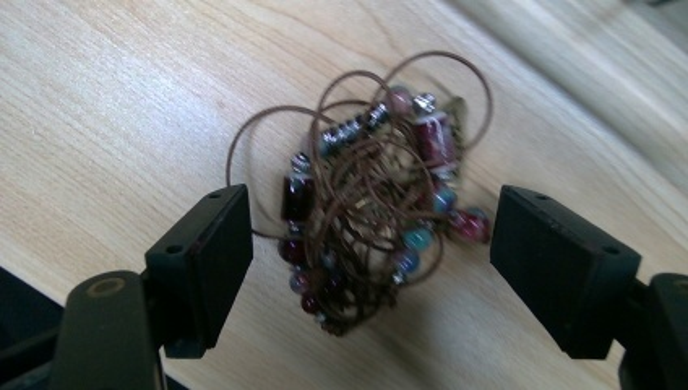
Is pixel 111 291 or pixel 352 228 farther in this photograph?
pixel 352 228

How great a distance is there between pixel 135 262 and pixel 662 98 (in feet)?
0.553

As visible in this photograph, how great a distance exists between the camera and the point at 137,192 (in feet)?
0.377

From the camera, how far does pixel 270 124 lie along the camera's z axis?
10.7 centimetres

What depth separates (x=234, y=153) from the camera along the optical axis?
0.360 feet

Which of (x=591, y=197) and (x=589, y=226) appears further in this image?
(x=591, y=197)

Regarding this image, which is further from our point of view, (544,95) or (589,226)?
(544,95)

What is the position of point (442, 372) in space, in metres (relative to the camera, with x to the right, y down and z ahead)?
(0.034, 0.061, 0.120)

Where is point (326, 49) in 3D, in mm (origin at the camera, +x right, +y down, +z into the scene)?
(-5, -42, 101)

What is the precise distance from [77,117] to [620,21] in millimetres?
161

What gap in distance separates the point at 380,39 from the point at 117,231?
0.105 metres

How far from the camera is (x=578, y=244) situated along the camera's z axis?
64 mm

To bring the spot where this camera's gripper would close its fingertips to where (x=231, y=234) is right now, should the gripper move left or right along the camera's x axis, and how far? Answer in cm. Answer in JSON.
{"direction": "left", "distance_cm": 3.4}

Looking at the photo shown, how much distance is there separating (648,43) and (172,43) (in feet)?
0.436

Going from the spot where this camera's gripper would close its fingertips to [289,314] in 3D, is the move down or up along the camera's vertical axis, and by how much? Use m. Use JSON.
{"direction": "down", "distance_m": 0.034}

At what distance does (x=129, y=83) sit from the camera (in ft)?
0.353

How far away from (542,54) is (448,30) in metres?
0.027

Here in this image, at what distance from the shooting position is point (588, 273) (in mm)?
63

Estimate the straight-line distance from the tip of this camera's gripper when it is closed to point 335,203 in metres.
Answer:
0.017

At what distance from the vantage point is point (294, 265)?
10.9 cm

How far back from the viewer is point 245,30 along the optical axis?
10.2cm

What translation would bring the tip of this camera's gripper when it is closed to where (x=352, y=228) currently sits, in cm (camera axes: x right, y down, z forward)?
(-0.6, 0.4, -0.6)

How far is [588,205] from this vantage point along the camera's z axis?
0.342ft

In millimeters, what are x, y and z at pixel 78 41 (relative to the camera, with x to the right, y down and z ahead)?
(-80, -47, 106)

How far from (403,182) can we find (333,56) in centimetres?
4.2
